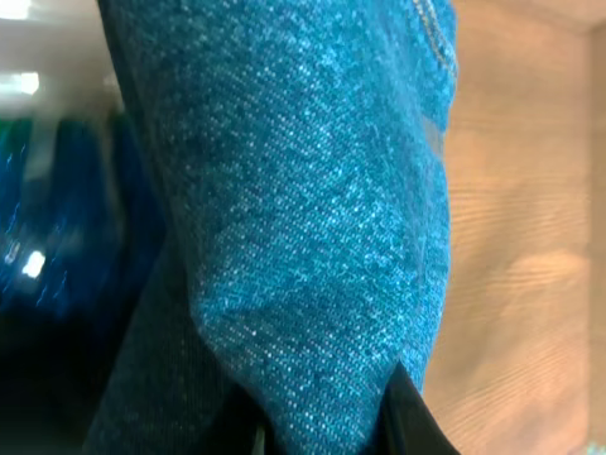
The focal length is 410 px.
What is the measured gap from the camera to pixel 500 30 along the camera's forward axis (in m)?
0.552

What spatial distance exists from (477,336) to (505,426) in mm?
171

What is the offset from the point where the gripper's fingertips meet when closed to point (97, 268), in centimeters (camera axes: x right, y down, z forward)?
(-12.9, -0.9, 16.2)

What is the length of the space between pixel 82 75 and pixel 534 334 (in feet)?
2.247

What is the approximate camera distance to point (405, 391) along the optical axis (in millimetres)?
71

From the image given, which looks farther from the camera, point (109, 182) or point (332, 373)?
point (109, 182)

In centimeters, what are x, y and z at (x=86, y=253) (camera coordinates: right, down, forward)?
(-13.0, 1.6, 25.4)

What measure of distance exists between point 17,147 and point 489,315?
56.6cm

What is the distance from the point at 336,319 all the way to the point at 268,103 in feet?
0.132

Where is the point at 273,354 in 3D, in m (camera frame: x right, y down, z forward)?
(-0.005, 0.020, 0.066)

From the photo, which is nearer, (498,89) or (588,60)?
(498,89)

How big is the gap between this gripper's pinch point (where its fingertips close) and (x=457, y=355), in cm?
50.4

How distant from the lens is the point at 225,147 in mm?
73

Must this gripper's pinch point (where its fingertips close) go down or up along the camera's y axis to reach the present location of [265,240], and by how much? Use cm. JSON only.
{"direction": "up", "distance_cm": 3.2}

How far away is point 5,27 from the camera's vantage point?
0.778 feet

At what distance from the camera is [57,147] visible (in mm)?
253

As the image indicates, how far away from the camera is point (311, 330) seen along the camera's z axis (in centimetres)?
6.9

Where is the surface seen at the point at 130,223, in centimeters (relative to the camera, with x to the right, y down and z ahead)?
(-10.9, -0.3, 26.5)

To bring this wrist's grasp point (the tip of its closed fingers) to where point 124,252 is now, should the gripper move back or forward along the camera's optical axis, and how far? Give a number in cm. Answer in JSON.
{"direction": "forward", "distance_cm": 16.8}

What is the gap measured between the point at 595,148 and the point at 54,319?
2.751 feet

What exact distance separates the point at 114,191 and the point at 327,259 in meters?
0.226

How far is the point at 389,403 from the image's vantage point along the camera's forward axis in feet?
0.224

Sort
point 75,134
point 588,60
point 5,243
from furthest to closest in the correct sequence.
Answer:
point 588,60 > point 75,134 > point 5,243

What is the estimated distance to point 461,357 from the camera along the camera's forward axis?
54.1cm

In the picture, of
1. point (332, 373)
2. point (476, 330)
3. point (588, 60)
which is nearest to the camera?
point (332, 373)

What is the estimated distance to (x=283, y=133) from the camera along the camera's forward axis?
75 mm

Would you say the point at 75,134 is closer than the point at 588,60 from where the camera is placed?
Yes
